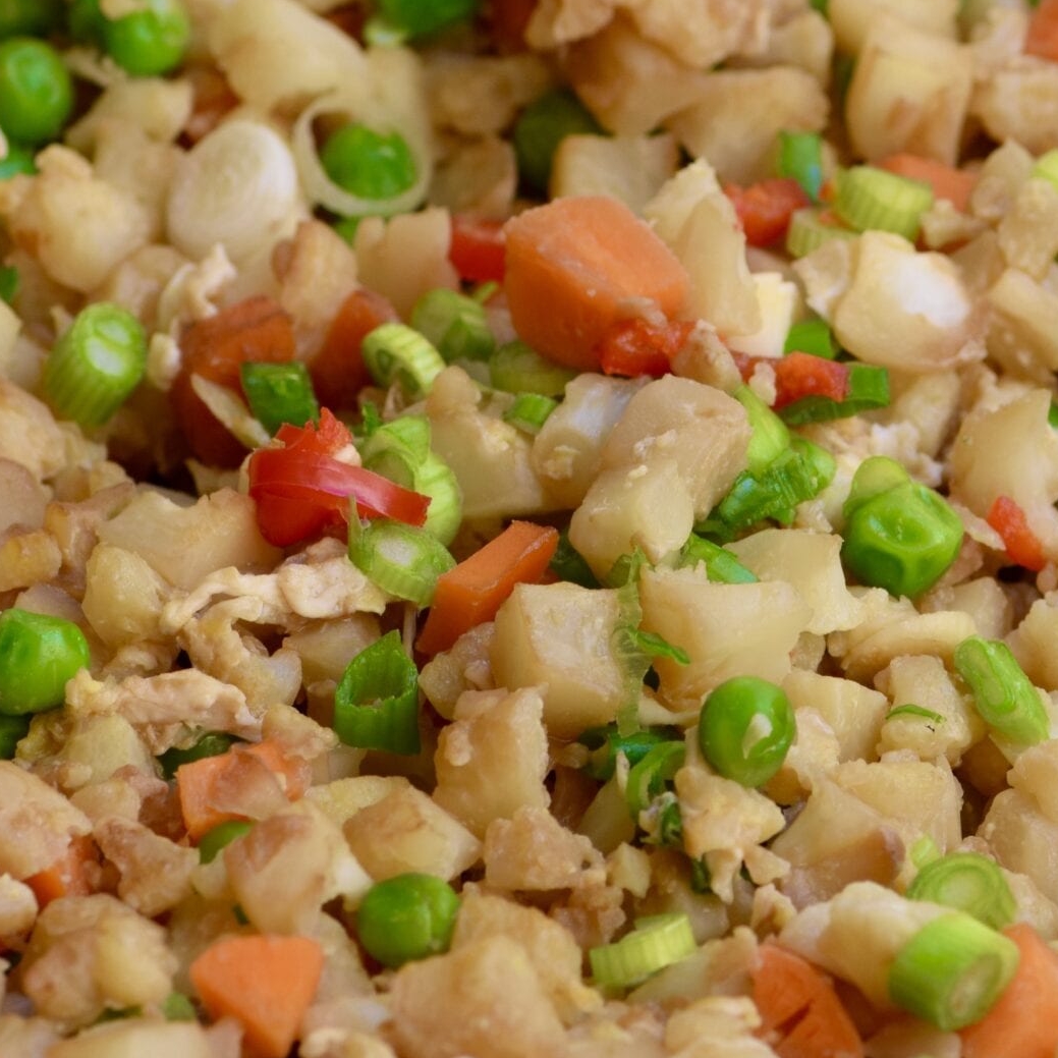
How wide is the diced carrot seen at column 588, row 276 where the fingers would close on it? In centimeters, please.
about 1.4 cm
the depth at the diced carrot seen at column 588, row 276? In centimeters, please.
about 31.4 cm
